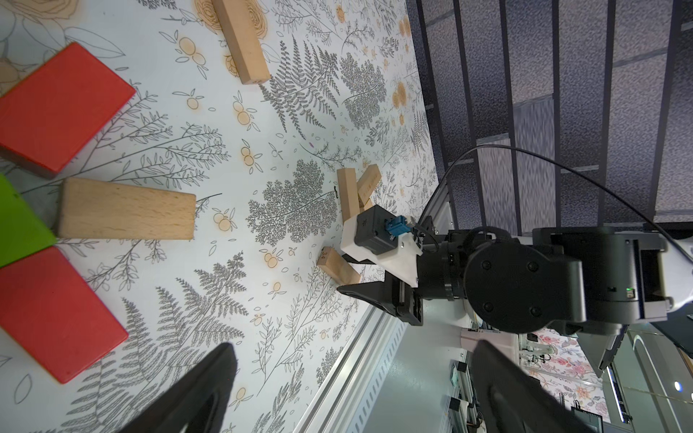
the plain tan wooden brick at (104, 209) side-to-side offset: 13 cm to the left
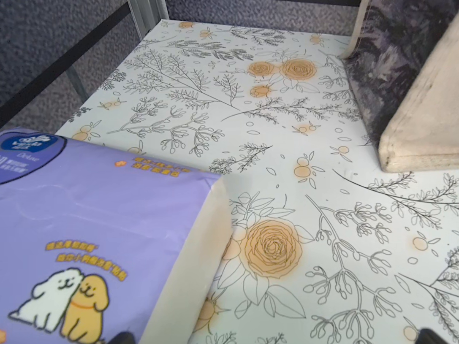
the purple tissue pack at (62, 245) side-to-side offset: 9 cm to the left
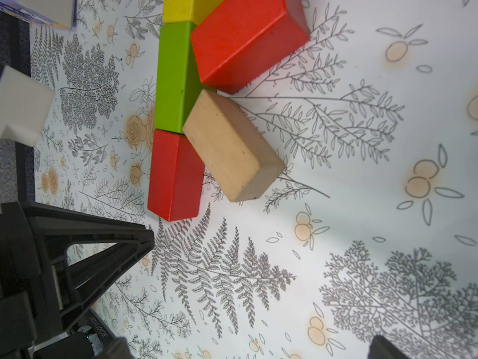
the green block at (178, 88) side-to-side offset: 5 cm to the left
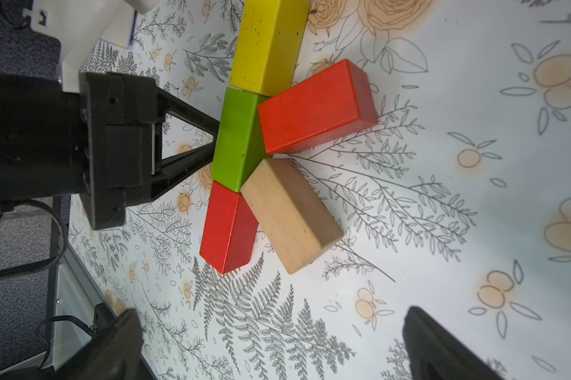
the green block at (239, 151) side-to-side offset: 2 cm to the left
